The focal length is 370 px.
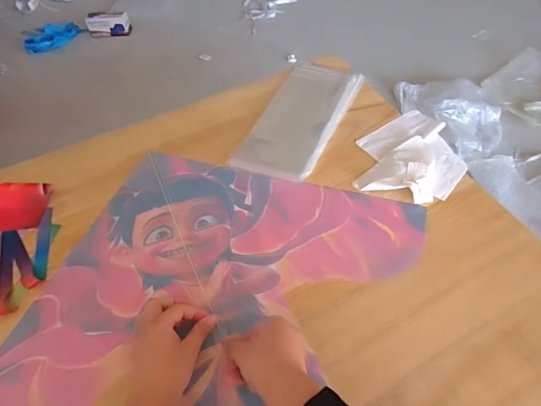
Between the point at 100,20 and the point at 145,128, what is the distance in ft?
4.953

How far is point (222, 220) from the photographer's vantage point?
2.035 feet

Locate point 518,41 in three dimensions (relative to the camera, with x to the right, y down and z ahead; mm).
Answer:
(1018, -661, 1478)

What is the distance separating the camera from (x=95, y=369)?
0.503 meters

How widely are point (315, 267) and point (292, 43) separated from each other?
1.545 metres

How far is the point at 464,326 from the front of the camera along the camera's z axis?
0.490 meters

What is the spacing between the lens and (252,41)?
6.047 feet

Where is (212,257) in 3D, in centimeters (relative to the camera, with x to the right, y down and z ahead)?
(-8.7, 8.3, 57.9)

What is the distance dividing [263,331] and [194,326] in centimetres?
9.7

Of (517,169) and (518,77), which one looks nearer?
(517,169)

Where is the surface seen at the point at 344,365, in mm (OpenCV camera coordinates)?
(94, 204, 475)

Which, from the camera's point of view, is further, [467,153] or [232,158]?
[467,153]

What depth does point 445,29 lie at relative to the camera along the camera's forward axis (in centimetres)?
170.0

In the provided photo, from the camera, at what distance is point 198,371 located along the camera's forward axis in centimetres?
48.2

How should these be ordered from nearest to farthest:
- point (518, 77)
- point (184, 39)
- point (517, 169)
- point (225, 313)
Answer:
point (225, 313)
point (517, 169)
point (518, 77)
point (184, 39)

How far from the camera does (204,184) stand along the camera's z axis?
671mm

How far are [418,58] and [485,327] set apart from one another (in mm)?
1493

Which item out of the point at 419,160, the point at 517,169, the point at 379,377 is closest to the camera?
the point at 379,377

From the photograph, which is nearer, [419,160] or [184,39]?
[419,160]

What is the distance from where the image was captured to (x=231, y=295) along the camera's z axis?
1.770ft

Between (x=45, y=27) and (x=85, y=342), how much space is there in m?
2.151

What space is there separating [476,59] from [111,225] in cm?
159.7

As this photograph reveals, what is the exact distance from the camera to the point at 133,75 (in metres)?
1.614
